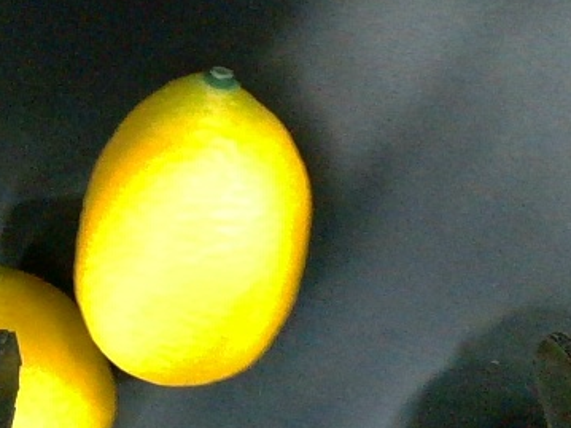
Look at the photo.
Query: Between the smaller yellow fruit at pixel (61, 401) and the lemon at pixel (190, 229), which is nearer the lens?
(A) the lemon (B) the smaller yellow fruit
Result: A
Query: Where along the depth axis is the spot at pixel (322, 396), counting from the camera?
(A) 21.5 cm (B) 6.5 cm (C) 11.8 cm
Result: A
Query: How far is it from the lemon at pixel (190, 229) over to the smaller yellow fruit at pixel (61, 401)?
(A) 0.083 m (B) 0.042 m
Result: A
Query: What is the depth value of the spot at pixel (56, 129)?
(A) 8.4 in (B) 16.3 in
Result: A
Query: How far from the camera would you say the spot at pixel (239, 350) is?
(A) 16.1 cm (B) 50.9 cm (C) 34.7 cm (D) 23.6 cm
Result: A
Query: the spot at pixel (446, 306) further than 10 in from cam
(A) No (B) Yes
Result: A
